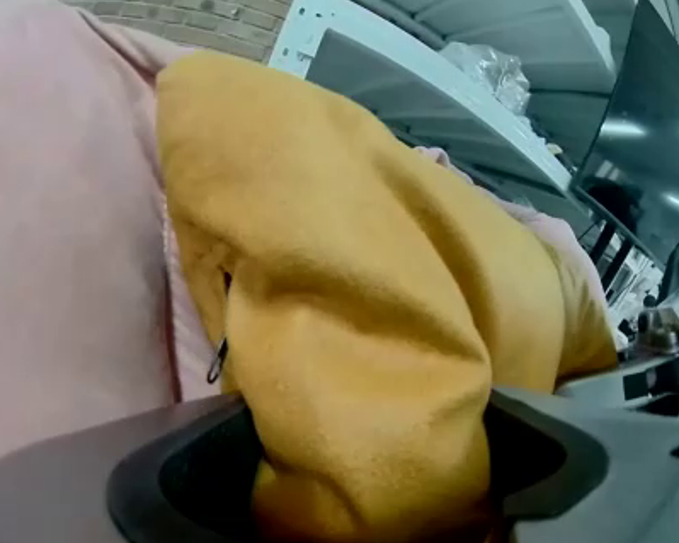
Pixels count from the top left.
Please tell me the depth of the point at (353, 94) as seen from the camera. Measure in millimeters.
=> About 697 mm.
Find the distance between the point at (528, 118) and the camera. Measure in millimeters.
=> About 1049 mm.
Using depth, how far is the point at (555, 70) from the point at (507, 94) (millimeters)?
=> About 595 mm.
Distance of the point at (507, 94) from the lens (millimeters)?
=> About 391 mm.
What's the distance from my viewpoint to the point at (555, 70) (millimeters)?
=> About 585 mm.
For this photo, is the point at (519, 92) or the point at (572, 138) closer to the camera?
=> The point at (519, 92).
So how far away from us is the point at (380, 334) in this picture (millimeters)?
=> About 74 mm.
